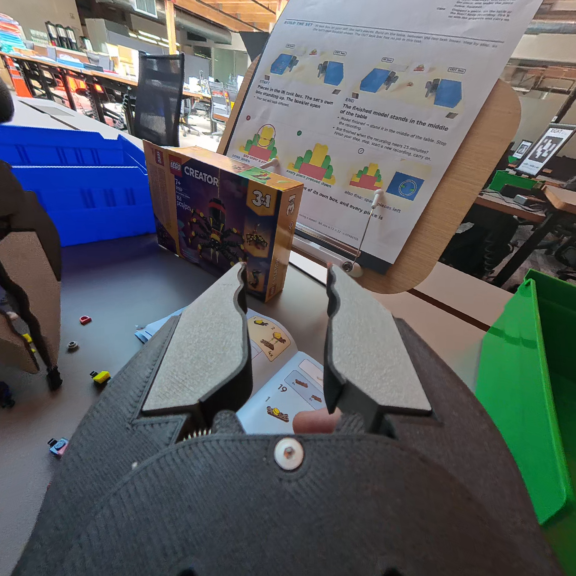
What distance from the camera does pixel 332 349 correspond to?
7.9 centimetres

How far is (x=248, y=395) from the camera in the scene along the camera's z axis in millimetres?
79

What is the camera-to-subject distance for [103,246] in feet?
1.118

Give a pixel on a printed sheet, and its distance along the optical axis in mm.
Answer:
(374, 124), 276 mm

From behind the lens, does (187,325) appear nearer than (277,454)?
No

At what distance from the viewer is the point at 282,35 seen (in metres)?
0.323

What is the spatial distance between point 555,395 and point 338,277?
0.337 m

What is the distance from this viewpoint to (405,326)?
0.089 meters

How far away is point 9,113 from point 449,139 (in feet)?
1.106

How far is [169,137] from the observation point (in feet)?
4.177

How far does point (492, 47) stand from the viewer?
0.236 metres

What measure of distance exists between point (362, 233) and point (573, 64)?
688.0cm

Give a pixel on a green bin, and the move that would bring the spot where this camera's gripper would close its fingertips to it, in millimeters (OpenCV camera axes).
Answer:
(529, 389), offset (155, 79, 2)

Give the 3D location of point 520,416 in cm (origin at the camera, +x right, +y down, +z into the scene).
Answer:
(14.5, 8.0, 15.1)

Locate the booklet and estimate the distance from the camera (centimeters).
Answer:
(280, 374), 22.8 centimeters

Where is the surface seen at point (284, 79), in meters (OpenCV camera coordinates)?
(-0.004, -0.276, 0.320)

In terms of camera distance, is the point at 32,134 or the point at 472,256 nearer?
the point at 32,134

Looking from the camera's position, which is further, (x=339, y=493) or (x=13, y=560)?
(x=13, y=560)

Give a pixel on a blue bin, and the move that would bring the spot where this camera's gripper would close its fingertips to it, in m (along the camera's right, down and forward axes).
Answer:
(78, 187), offset (-0.252, -0.107, 0.138)

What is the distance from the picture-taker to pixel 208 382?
0.068 metres

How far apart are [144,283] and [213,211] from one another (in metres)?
0.124
